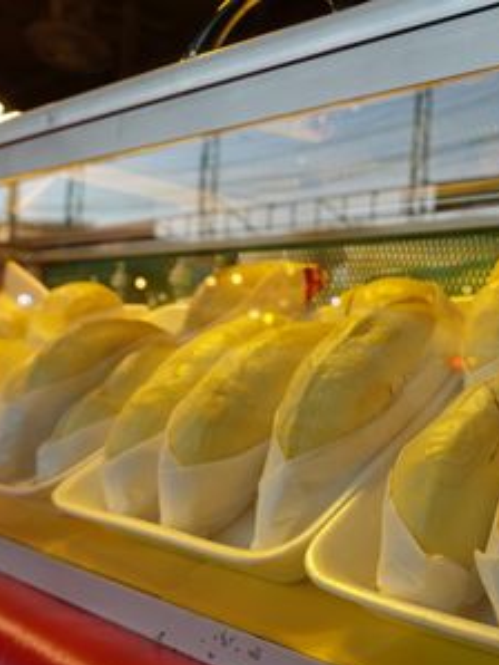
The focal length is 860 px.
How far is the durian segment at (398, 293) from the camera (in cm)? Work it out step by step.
Edge pixels: (339, 305), (444, 291)
Actual size ~ 11.3 cm
Size in pixels = sqrt((444 - 339)**2 + (305 - 291)**2) = 106 px
Distance from the camera = focal length * actual size / size in pixels = 860 * 11.3 / 106 = 91.7 cm
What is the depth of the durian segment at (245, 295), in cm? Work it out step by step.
Edge pixels: (188, 304), (311, 280)
Actual size ~ 17.2 cm
Size in pixels = sqrt((311 - 188)**2 + (304 - 280)**2) = 125 px
Distance from the camera = focal length * actual size / size in pixels = 860 * 17.2 / 125 = 118.3 cm
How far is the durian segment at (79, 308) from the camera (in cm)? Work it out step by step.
Edge pixels: (27, 333), (118, 294)
Actual size ~ 16.0 cm
Size in pixels = sqrt((118 - 27)**2 + (333 - 294)**2) = 99 px
Distance from the camera = focal length * actual size / size in pixels = 860 * 16.0 / 99 = 139.0 cm
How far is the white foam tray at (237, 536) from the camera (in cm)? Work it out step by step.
Edge pixels: (55, 488), (458, 392)
Actual size ~ 39.3 cm
Size in pixels = sqrt((458 - 55)**2 + (488 - 392)**2) = 414 px
Distance from the camera = focal length * actual size / size in pixels = 860 * 39.3 / 414 = 81.6 cm
